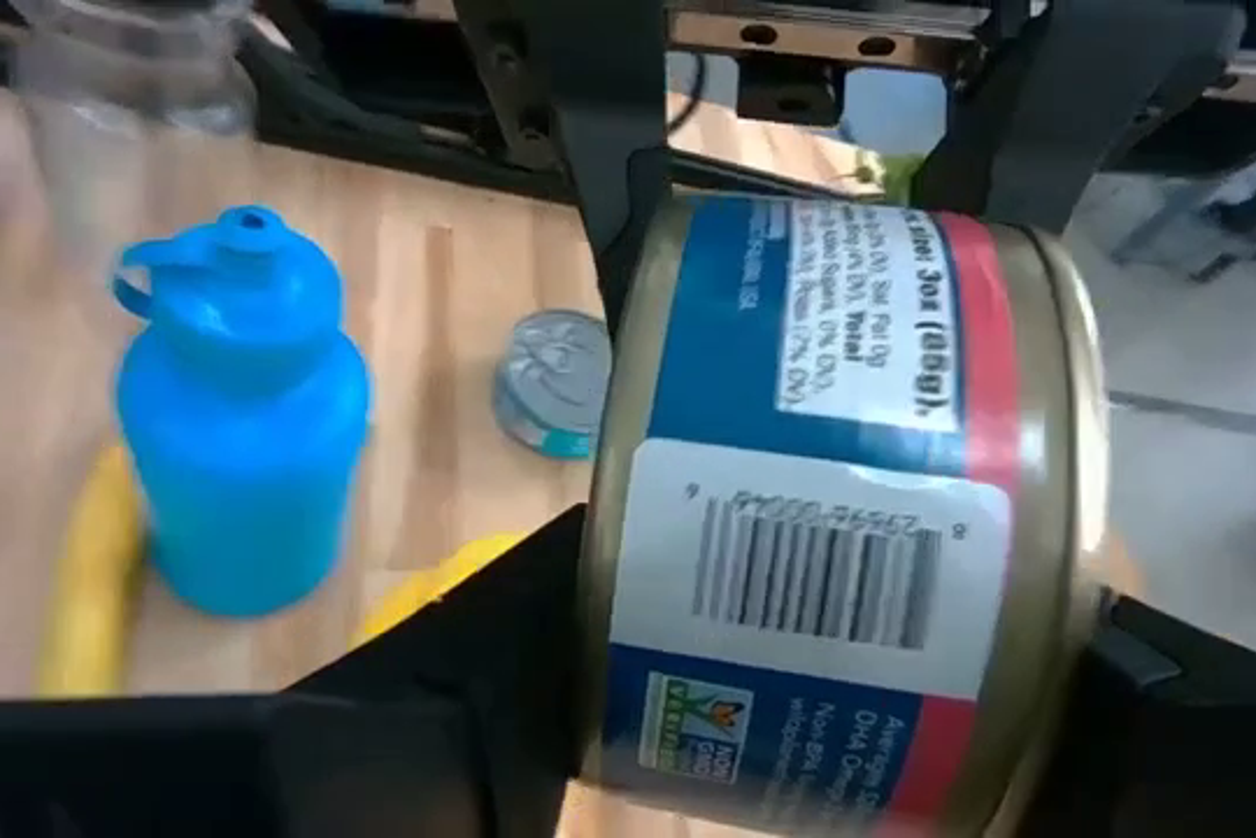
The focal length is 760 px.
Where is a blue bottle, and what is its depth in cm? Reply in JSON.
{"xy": [243, 387], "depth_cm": 21.4}
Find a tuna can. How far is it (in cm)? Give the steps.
Position in the image: (852, 485)
Edges: (593, 496), (1098, 544)
Apparent size = sqrt((1098 - 593)^2 + (544 - 496)^2) = 507 px
Real size: about 4.5 cm
Distance from the camera = focal length * real size / apparent size = 760 * 4.5 / 507 = 6.7 cm
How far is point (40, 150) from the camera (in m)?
0.28
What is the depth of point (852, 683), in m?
0.07
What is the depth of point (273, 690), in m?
0.31
